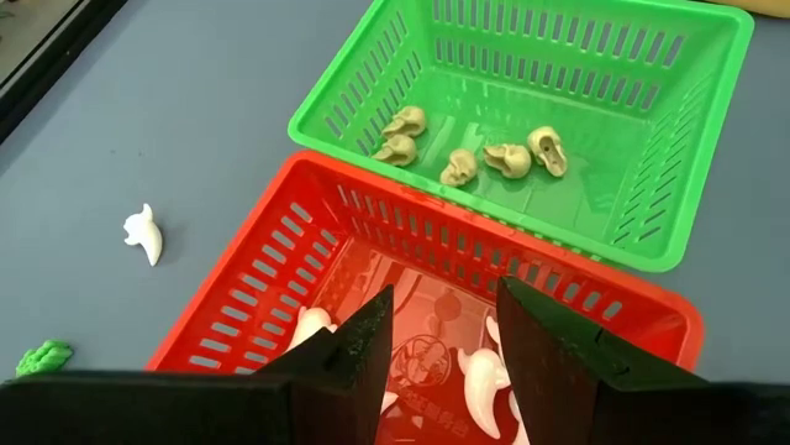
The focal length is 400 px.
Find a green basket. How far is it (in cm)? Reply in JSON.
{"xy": [612, 69], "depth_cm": 19.1}
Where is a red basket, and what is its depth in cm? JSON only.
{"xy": [343, 233], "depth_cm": 20.4}
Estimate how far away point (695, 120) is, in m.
0.150
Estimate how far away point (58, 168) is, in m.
0.285
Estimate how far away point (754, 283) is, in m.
0.167
